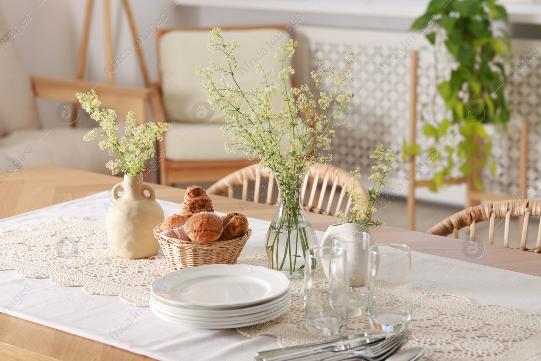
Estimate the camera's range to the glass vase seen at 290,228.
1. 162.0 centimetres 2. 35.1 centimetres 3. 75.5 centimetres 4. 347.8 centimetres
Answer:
1.
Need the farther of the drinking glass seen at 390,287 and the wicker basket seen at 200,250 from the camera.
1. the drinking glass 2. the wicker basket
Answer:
2.
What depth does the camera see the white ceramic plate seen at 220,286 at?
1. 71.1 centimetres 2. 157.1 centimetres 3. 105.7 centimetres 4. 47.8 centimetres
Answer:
2.
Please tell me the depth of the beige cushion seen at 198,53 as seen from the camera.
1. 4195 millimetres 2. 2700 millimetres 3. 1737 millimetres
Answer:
1.
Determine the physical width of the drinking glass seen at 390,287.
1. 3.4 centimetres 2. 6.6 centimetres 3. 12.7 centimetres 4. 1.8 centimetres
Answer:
2.
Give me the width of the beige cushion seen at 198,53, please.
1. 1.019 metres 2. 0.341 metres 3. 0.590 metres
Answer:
3.
